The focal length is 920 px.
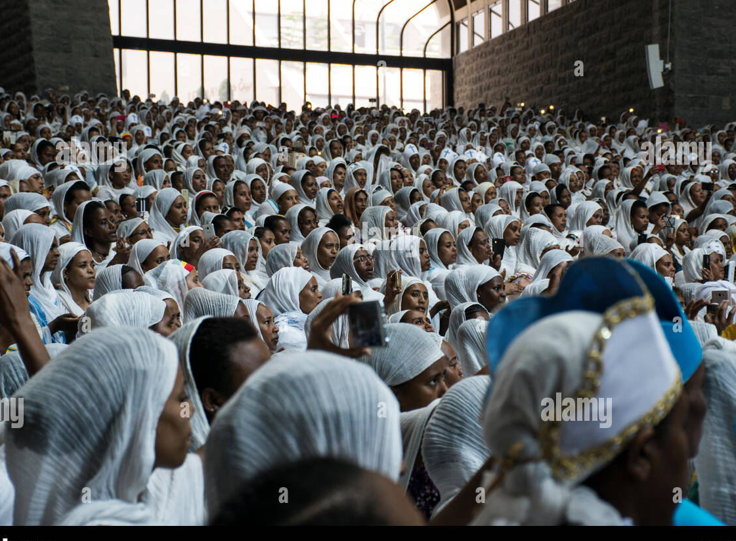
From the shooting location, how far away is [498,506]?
3.72 ft

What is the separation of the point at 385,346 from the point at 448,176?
29.8 feet

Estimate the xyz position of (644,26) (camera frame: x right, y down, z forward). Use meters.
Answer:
(5.60, -4.94, 18.62)

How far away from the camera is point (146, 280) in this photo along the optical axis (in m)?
5.24

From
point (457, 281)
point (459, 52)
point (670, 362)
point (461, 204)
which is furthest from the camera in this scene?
point (459, 52)

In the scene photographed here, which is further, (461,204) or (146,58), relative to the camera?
(146,58)

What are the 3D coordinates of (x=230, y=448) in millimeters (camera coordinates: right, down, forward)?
(-178, 230, 1195)

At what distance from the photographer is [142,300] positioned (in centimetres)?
395

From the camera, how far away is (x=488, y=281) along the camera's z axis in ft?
18.3

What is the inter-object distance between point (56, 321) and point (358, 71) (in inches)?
900

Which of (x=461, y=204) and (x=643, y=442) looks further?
(x=461, y=204)

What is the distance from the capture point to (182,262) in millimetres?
5514

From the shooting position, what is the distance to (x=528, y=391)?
3.58 feet

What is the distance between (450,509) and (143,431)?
0.59 m

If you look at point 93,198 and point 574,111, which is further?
point 574,111

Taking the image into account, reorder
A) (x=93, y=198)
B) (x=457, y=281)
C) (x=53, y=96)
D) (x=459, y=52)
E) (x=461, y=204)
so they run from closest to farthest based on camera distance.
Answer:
(x=457, y=281) → (x=93, y=198) → (x=461, y=204) → (x=53, y=96) → (x=459, y=52)

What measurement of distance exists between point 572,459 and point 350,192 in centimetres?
793

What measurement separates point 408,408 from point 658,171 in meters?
10.4

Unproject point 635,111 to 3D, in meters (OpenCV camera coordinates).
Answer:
(5.53, -3.28, 19.04)

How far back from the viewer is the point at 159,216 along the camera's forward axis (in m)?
7.84

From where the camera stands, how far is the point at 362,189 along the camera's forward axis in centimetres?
988

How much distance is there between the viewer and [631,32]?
1913cm

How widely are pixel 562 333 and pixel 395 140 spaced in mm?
13347
